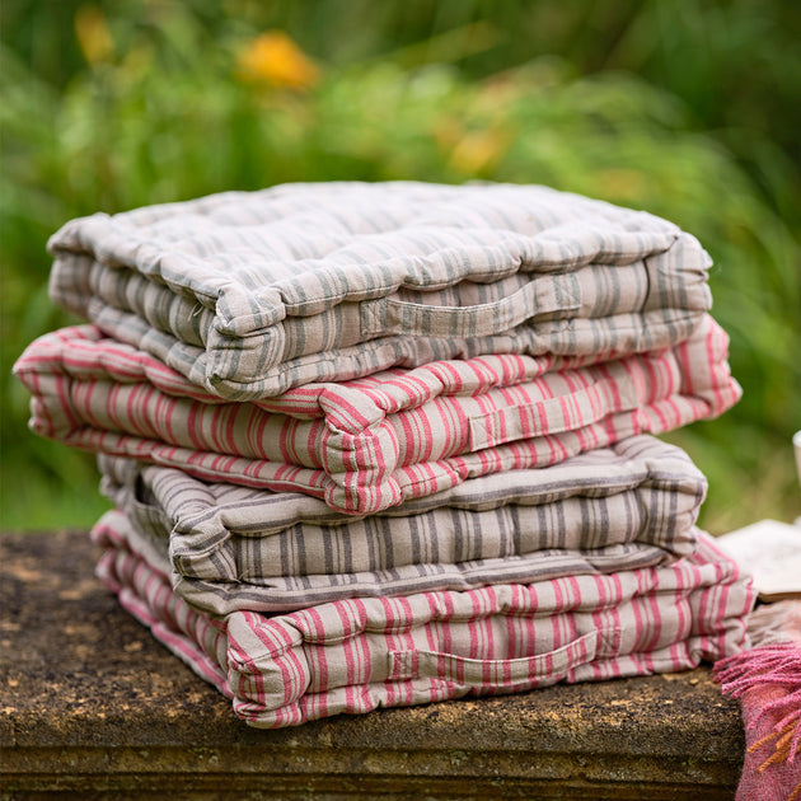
### What depth does the camera see the grey striped cushion at (375, 280) at? Reply in plain English.
Around 3.7 feet.

### Looking at this photo, would you say the surface at (434, 313) is nearer to the camera than the surface at (54, 599)? True or false?
True

### Please tell me the depth of the fabric handle at (500, 666) as seen from the camera. Reply in plain English.
Looks like 3.9 feet.

### What distance separates the surface at (157, 649) from the camera? Reply in plain English.
Roughly 4.2 feet.

### How far away from the viewer does the surface at (703, 674) sit? Reply in plain English.
Its depth is about 4.0 feet.

